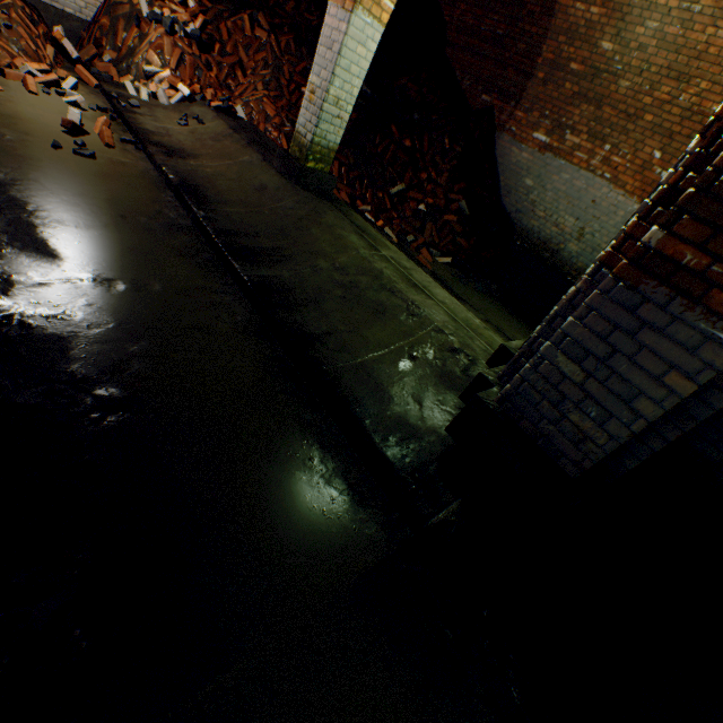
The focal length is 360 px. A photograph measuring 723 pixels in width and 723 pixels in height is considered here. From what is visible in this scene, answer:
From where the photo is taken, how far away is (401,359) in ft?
9.99

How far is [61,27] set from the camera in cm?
614

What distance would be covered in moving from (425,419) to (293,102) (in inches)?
279

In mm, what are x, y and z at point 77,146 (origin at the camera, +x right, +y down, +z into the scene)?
(-3108, -2355, 3955)

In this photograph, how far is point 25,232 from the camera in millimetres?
2604

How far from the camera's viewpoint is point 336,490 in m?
2.10

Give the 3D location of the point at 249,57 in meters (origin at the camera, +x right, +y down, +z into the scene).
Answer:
(-2.14, -5.78, 6.87)

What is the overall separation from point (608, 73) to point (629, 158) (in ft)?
4.71

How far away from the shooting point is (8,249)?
2414 millimetres

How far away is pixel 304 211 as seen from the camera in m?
4.28

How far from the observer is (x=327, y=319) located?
3170 millimetres

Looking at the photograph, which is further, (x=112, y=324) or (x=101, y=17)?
(x=101, y=17)

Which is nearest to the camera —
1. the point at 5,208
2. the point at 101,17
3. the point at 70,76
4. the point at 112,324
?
the point at 112,324

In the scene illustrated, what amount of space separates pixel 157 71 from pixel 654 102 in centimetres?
809

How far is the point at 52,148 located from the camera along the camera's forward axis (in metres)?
3.68

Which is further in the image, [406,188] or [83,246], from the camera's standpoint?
[406,188]

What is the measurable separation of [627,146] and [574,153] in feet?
2.76

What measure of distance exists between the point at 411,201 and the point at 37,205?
19.5 feet

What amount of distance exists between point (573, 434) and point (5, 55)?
25.5 ft

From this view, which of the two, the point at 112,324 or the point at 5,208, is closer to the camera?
the point at 112,324

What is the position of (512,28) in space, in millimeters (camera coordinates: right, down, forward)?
(2906, -6410, 6965)

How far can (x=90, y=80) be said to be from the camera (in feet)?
18.4

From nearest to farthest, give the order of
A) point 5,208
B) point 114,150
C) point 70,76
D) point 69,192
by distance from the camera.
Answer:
point 5,208 → point 69,192 → point 114,150 → point 70,76
